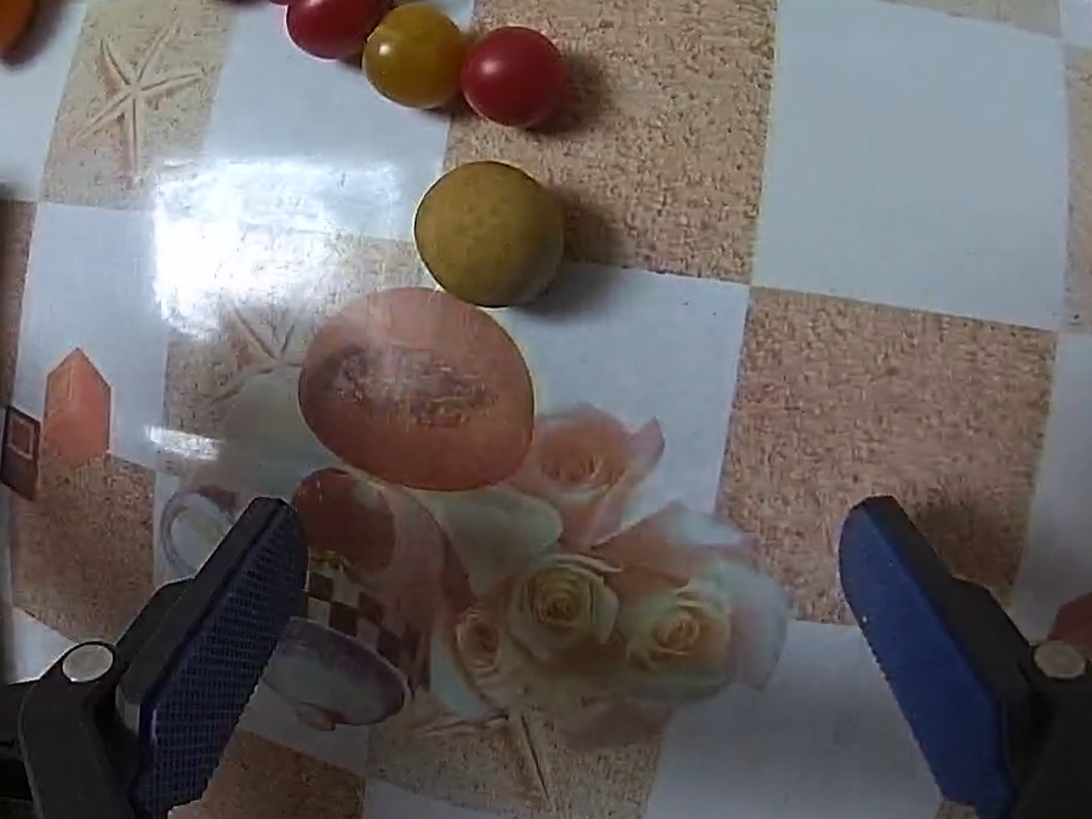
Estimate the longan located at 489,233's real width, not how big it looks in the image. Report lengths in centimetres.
Approx. 3 cm
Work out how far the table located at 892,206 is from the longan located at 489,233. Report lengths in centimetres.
Approx. 8 cm
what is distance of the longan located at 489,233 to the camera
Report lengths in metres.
Approx. 0.13 m
